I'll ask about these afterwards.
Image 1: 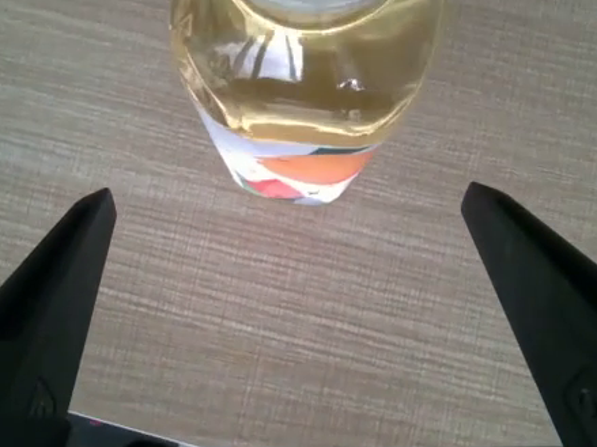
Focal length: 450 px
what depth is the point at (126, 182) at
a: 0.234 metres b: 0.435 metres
a: 0.234 metres
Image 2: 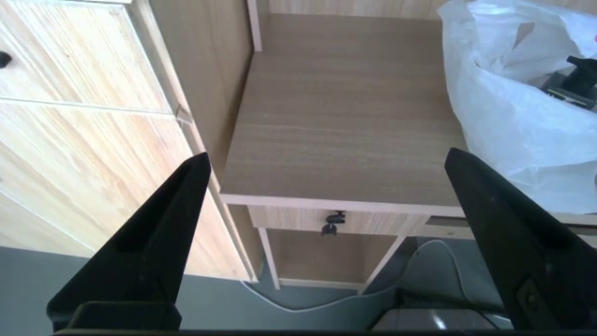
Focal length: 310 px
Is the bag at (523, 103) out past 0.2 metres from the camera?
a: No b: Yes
b: Yes
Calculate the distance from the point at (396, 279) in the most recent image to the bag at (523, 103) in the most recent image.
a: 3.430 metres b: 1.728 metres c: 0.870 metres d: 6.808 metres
c: 0.870 metres
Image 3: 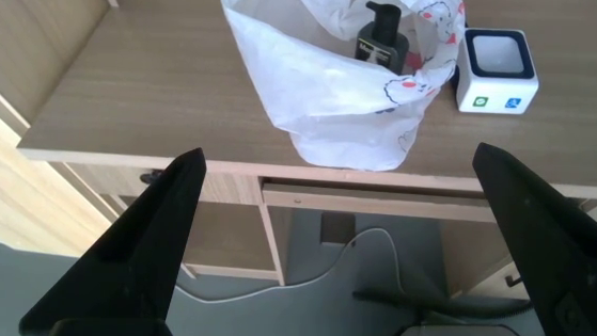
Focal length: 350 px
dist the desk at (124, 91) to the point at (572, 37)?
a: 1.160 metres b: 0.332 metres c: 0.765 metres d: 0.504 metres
c: 0.765 metres
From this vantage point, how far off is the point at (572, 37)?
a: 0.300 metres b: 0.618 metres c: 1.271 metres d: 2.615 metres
b: 0.618 metres
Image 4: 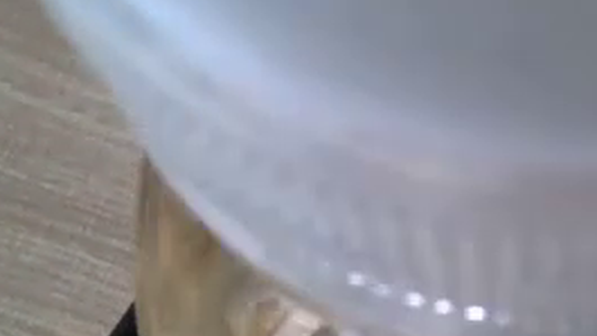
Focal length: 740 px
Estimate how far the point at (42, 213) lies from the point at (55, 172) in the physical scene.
0.013 metres.
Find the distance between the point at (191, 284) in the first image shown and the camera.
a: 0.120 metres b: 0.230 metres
b: 0.230 metres
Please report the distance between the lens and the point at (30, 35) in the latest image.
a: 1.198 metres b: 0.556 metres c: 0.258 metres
c: 0.258 metres
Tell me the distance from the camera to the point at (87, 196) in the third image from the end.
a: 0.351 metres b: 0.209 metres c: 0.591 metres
c: 0.591 metres
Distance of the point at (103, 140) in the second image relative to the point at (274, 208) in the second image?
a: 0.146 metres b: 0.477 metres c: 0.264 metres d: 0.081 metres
c: 0.264 metres
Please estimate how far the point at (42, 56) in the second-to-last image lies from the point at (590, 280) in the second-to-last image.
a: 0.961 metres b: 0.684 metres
b: 0.684 metres
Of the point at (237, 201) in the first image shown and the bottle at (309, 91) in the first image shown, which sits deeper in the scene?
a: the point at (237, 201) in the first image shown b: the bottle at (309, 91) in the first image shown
a: the point at (237, 201) in the first image shown
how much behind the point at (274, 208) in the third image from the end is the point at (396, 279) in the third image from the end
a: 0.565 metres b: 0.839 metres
a: 0.565 metres
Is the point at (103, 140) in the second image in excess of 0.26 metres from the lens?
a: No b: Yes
b: Yes
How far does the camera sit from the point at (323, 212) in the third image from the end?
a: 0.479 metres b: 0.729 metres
a: 0.479 metres
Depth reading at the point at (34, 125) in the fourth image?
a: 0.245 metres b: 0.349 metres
a: 0.245 metres
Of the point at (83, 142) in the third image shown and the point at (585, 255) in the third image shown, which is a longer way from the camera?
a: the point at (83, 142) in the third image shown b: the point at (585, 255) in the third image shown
a: the point at (83, 142) in the third image shown
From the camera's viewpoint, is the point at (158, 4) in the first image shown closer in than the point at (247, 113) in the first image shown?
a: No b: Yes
a: No
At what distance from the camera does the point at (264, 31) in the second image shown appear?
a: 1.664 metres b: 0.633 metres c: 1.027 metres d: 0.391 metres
b: 0.633 metres
